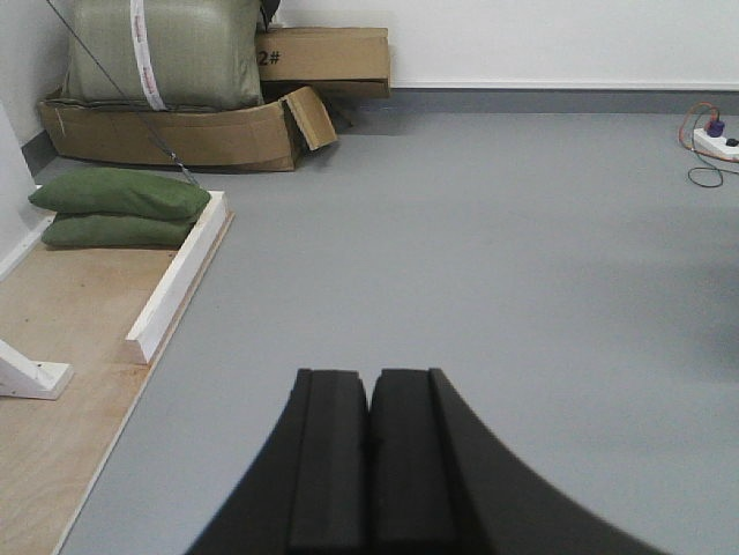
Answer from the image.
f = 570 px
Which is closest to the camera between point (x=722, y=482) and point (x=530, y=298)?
point (x=722, y=482)
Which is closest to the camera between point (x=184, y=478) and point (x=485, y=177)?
point (x=184, y=478)
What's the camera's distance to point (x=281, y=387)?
1.27m
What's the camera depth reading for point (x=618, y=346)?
1.37m
